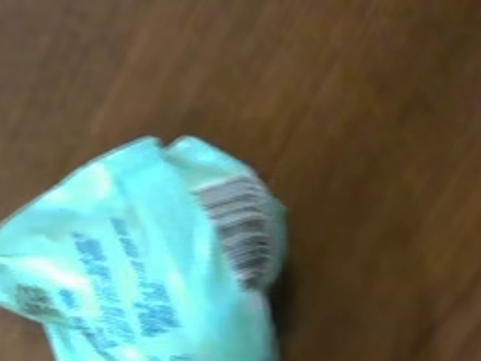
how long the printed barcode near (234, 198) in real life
2.1 cm

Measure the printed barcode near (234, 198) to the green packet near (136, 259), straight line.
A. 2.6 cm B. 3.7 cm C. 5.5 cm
A

